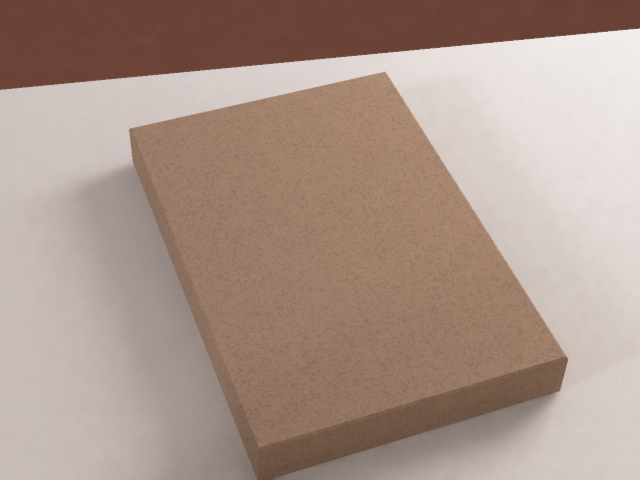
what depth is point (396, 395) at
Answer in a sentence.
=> The depth is 42.0 cm.
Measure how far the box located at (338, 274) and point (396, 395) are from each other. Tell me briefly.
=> Roughly 5.7 cm.
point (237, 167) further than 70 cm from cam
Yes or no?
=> No
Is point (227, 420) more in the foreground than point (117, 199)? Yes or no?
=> Yes
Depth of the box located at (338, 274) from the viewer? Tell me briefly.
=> Close to 45.7 cm.
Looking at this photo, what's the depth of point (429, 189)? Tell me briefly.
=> 48.8 cm.
